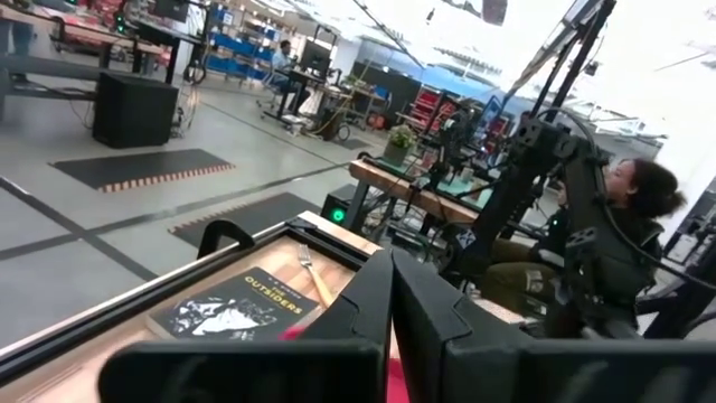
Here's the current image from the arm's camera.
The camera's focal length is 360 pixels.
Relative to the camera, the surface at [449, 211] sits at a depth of 1.8 m.
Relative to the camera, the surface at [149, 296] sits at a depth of 0.5 m.
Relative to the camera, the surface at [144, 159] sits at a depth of 3.2 m.
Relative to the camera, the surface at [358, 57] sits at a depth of 5.8 m.
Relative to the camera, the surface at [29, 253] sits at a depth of 1.7 m.
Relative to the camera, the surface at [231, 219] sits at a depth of 2.8 m.
